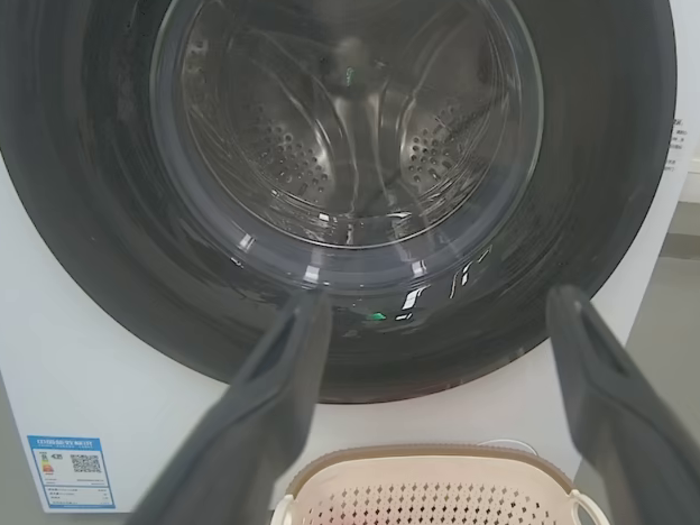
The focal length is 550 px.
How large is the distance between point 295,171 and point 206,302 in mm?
139

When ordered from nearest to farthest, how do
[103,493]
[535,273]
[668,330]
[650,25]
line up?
[650,25]
[535,273]
[103,493]
[668,330]

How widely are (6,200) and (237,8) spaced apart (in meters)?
0.24

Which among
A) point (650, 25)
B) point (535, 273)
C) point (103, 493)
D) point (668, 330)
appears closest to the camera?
point (650, 25)

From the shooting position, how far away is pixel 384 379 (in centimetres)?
51.6

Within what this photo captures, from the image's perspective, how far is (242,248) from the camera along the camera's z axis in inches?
20.37

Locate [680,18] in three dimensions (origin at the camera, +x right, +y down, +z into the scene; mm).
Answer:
(266, -198, 397)

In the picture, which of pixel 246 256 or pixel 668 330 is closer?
pixel 246 256

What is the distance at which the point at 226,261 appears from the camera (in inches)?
19.60

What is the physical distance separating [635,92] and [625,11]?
0.06 meters

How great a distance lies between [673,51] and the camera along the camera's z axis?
1.183 feet

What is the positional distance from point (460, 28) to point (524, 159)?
124 mm

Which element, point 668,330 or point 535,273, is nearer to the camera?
point 535,273

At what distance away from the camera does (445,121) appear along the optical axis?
1.537 feet

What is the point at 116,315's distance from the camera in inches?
19.25

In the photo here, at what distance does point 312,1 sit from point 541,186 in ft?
0.77

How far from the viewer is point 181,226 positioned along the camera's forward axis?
47.9 centimetres

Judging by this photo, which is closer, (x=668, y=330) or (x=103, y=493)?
(x=103, y=493)

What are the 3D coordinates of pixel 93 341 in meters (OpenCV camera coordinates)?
(-0.232, 0.073, 0.542)

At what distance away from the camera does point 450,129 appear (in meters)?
0.47

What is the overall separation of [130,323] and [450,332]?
27.5 centimetres

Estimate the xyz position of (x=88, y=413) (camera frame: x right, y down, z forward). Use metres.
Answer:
(-0.255, 0.150, 0.583)

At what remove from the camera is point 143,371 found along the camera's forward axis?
1.832 feet
